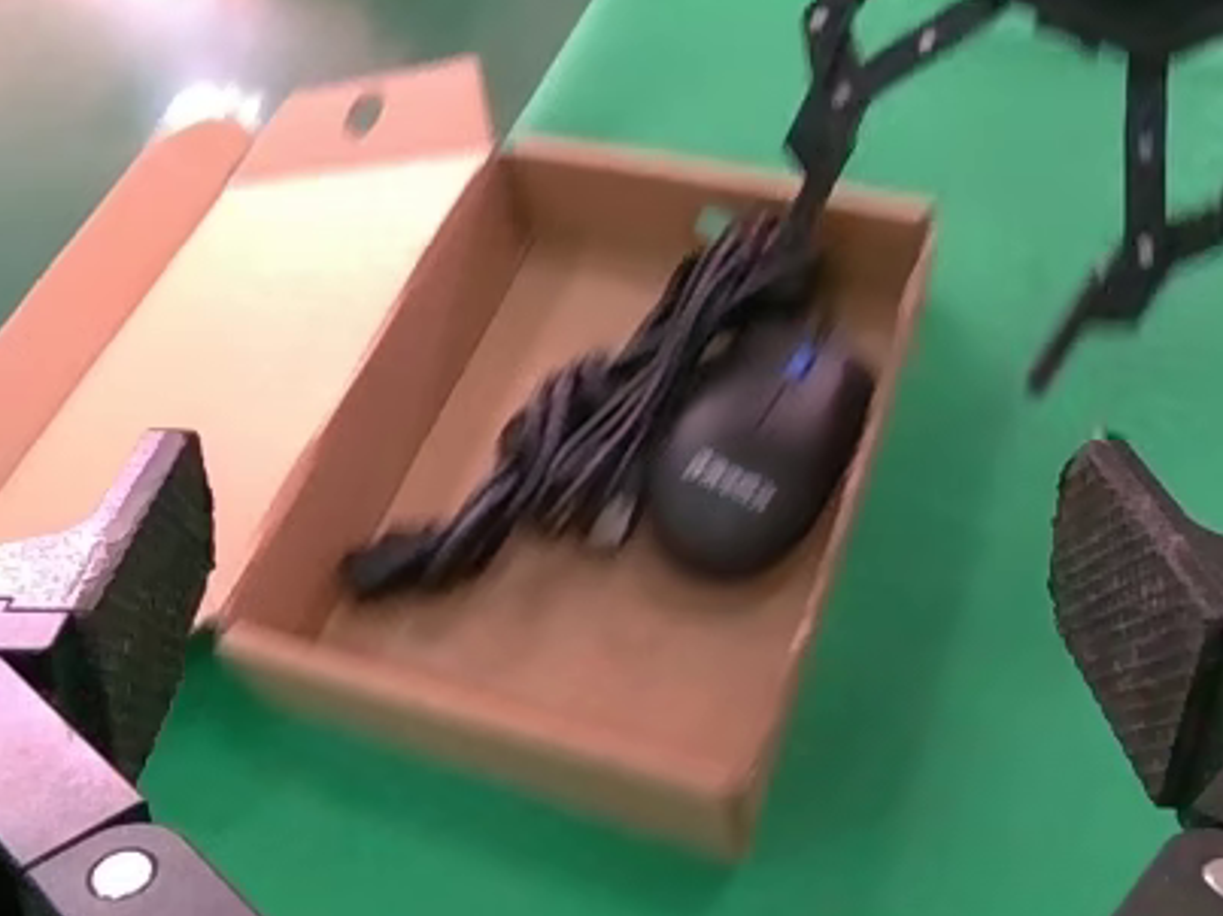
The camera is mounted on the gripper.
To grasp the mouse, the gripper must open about 62 millimeters.
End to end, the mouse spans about 105 millimeters.
